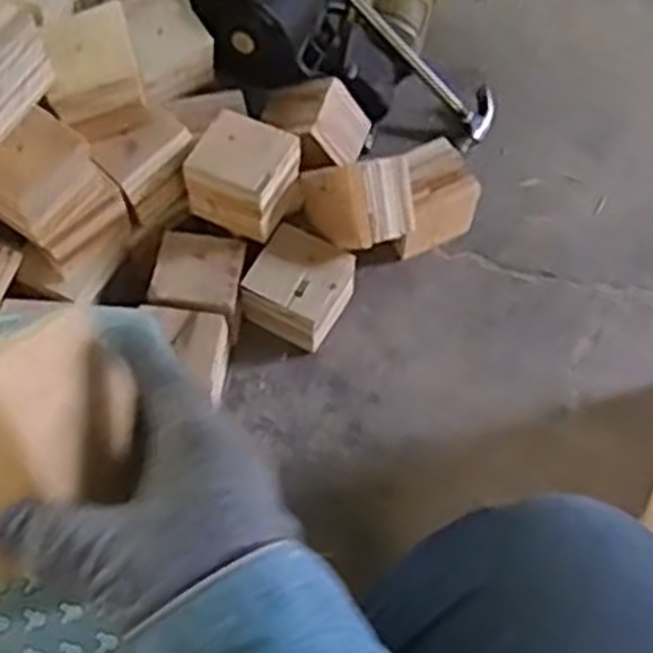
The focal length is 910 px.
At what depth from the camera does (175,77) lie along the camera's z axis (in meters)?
1.08

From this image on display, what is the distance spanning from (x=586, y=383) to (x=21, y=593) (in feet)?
2.17

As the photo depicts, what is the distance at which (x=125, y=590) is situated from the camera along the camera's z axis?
0.33m

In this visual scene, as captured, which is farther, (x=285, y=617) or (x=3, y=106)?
(x=3, y=106)

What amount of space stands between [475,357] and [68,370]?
686 millimetres

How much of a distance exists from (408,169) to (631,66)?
44.5 cm

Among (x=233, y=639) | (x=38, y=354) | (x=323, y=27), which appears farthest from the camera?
(x=323, y=27)

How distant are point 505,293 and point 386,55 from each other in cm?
33.3

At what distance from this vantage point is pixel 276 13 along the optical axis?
108.1 cm

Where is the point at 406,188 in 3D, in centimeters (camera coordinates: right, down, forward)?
(8.7, -14.9, 100.8)

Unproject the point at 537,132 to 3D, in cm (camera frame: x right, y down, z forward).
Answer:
(27.1, -24.7, 120.1)

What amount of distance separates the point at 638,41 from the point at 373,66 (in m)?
0.42

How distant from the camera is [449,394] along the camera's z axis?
3.276 feet

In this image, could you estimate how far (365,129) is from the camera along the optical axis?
1115mm

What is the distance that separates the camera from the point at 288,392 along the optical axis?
0.99 meters

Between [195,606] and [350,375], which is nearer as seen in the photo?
[195,606]

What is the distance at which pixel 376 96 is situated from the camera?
3.741ft

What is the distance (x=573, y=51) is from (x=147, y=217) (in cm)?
65.5

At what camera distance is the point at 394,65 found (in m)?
1.16

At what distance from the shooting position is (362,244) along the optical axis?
97.4 centimetres

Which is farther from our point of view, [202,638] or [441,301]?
[441,301]

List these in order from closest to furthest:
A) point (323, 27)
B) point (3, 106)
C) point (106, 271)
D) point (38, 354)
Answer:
1. point (38, 354)
2. point (3, 106)
3. point (106, 271)
4. point (323, 27)

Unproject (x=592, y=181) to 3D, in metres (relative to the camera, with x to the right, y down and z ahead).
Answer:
(0.332, -0.179, 1.164)
